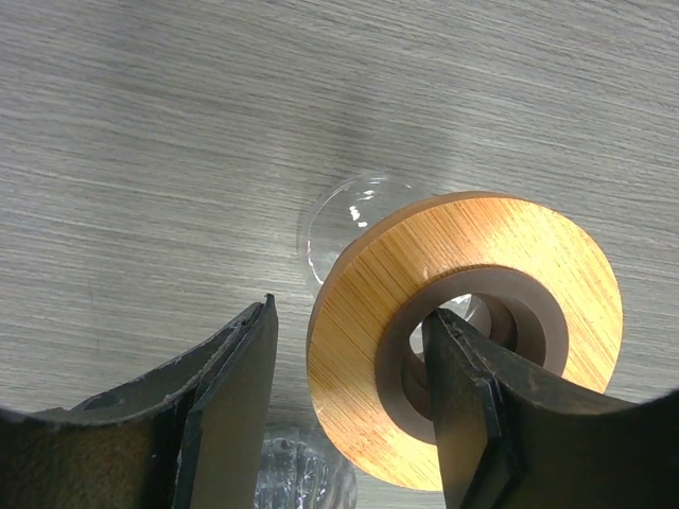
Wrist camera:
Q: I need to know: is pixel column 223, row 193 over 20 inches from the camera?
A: no
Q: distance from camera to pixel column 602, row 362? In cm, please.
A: 14.1
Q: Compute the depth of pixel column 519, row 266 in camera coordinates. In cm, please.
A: 12.8
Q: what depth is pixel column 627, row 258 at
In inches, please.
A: 11.7
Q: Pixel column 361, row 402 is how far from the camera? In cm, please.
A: 13.5
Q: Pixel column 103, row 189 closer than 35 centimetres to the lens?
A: yes
